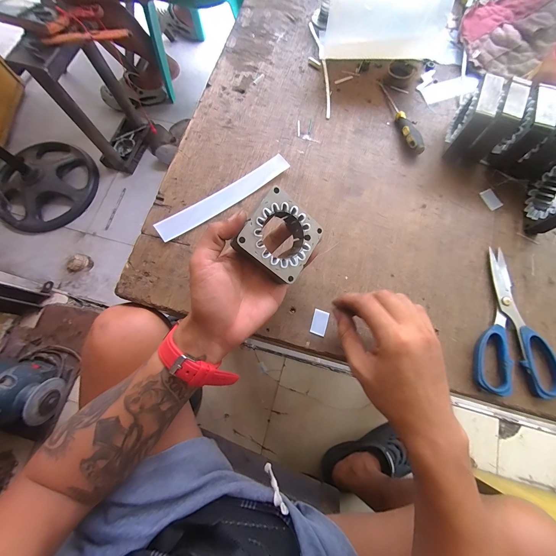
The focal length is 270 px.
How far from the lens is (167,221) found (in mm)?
368

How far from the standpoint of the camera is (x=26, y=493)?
245 mm

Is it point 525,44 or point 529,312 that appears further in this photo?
point 525,44

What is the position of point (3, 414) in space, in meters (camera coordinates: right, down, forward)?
(-0.662, 0.330, 0.649)

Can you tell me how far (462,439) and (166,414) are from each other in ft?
0.90

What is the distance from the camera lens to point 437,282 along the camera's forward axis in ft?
1.13

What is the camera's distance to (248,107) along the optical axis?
1.395 feet

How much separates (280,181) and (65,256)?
1.13 metres

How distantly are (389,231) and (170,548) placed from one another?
487 mm

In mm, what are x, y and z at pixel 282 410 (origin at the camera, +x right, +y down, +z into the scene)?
(12, 370, 753)

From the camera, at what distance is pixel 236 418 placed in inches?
29.68

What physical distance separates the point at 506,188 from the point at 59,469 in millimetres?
623

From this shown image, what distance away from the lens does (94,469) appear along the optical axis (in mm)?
260

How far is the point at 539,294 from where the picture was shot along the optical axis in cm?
33.8

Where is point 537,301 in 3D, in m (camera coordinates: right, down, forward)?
(0.324, 0.029, 0.336)

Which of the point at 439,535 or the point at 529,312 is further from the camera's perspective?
the point at 529,312

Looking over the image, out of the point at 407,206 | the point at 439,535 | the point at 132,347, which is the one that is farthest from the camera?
the point at 407,206

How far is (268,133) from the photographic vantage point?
1.347ft

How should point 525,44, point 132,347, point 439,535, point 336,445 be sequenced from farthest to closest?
point 336,445 > point 525,44 > point 132,347 > point 439,535

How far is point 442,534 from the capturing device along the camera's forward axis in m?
0.22

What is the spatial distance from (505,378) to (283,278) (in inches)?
10.79

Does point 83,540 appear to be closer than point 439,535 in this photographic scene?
No

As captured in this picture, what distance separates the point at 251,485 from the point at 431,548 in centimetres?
24.7
